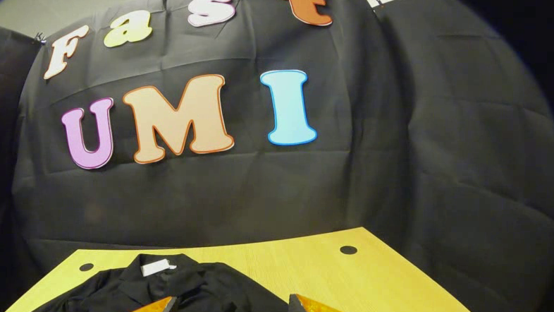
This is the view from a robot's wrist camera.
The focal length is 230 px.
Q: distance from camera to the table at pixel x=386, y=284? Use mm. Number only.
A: 420
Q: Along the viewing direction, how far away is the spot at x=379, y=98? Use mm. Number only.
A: 823
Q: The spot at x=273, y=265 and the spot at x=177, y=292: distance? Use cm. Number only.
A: 26.7
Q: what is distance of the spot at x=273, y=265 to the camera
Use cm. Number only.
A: 54.0
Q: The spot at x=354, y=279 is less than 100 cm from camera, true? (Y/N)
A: Y.
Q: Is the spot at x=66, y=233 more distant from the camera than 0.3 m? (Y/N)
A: Y.
